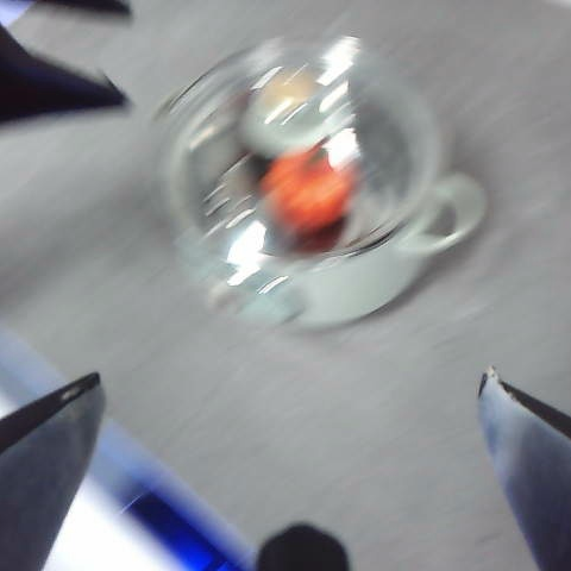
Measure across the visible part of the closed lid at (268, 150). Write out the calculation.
Actual size ≈ 23.5 cm
Edge pixels: (167, 160), (437, 136)
Size in the image = √((437 - 167)² + (160 - 136)²) = 271 px
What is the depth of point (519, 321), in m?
0.502
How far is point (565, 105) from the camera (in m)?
0.611
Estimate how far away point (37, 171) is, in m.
0.660
